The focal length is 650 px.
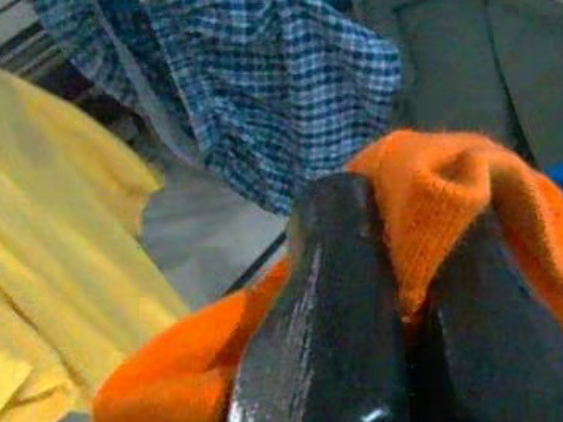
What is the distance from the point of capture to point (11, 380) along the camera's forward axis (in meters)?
0.528

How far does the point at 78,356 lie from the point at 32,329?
51 millimetres

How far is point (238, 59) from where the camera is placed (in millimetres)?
650

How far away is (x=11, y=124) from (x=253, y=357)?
64.6cm

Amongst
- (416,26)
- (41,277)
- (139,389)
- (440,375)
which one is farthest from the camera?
(416,26)

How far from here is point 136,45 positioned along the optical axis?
0.703 metres

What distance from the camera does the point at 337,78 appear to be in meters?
0.634

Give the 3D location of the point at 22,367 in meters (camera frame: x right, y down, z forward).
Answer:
(-0.201, 0.122, 0.532)

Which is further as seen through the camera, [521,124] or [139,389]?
[521,124]

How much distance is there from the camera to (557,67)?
730 millimetres

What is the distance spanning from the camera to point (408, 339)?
0.221 ft

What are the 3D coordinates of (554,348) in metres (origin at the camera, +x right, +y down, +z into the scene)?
(0.026, 0.013, 0.059)

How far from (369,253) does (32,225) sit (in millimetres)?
575

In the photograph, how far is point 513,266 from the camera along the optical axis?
2.65 inches

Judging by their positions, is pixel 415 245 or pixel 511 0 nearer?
pixel 415 245

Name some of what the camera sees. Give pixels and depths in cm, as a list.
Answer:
- orange cloth (470, 185): 7.4 cm

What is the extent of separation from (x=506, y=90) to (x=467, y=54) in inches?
2.95

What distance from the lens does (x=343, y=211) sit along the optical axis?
7.5 centimetres
